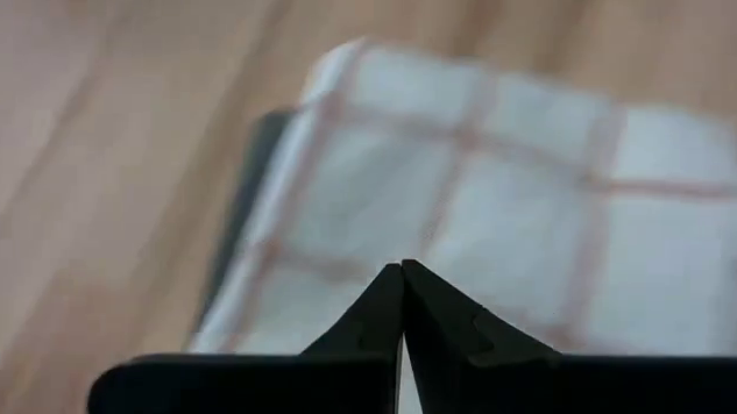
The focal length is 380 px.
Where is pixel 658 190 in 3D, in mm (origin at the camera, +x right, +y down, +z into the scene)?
(150, -9, 193)

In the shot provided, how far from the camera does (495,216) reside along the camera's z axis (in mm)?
194

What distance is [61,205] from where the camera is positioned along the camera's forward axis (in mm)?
204

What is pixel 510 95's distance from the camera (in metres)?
0.20

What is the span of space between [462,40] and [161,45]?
0.567 feet

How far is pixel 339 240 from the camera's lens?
0.20 meters

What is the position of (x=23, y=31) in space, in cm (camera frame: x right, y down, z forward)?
(-20.3, -10.3, 22.2)

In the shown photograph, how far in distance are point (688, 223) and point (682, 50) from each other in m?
0.10

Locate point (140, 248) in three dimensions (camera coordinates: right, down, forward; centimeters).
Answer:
(-12.1, 2.2, 19.9)

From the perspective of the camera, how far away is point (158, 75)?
0.21 m

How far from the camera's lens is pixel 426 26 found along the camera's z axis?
21.3 centimetres

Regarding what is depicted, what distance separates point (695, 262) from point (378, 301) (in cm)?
19.6

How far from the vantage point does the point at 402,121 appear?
0.670ft

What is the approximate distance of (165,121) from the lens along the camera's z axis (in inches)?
8.27

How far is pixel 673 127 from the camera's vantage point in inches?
7.81

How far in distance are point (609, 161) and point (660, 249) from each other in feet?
0.17

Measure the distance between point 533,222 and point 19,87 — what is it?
0.30 metres

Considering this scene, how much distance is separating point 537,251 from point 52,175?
0.26 m
